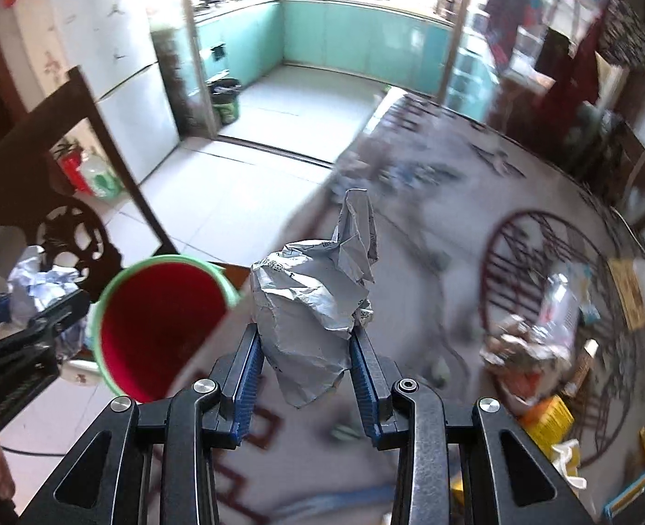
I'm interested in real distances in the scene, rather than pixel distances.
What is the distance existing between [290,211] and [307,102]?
111.4 centimetres

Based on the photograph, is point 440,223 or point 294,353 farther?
point 440,223

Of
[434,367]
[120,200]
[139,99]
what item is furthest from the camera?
[120,200]

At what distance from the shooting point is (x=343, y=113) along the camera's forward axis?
182.8 centimetres

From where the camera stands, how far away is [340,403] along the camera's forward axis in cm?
24.4

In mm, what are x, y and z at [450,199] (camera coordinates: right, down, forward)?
(194, -93, 389)

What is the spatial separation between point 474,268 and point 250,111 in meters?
1.965

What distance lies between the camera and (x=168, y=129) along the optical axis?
1.419m

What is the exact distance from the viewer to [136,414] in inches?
2.32

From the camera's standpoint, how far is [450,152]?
451 mm

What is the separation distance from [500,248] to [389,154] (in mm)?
226

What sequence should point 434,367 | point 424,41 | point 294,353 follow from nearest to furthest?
1. point 294,353
2. point 434,367
3. point 424,41

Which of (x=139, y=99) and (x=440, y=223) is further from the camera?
(x=139, y=99)

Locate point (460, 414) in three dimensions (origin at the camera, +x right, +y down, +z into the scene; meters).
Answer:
(0.041, 0.045, 0.068)

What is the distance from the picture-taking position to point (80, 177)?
1.201 m

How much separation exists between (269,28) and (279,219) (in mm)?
1903

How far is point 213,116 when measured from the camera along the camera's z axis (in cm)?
152.4

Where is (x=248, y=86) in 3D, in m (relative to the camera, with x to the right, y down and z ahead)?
(-0.612, -1.493, 2.025)

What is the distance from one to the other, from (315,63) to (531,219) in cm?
264.1

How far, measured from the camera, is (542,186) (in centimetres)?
44.0

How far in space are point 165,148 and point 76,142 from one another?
2.000ft

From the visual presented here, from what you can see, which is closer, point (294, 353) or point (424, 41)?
point (294, 353)

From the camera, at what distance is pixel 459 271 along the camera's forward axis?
0.326m
